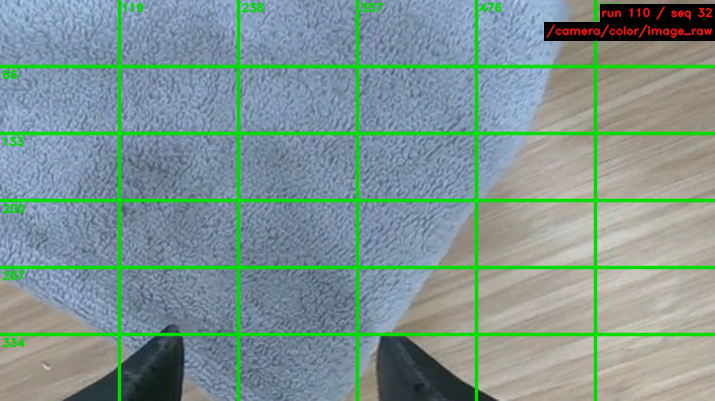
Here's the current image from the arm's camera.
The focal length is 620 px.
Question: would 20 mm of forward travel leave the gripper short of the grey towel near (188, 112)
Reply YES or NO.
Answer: YES.

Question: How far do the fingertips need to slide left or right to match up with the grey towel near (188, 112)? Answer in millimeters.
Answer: Left by 25 mm.

